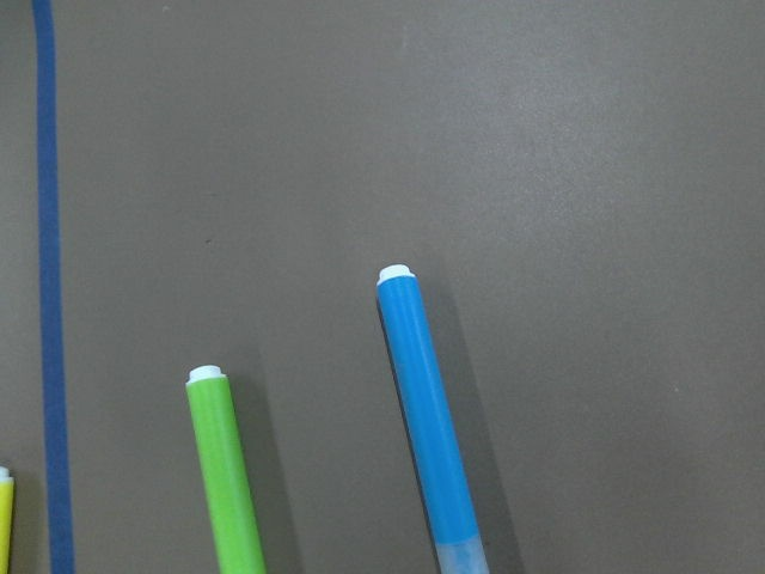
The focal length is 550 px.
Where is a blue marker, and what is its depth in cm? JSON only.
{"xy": [423, 400], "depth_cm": 19.5}
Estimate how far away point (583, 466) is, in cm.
19.3
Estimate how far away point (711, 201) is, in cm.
21.0
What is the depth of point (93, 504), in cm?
21.7
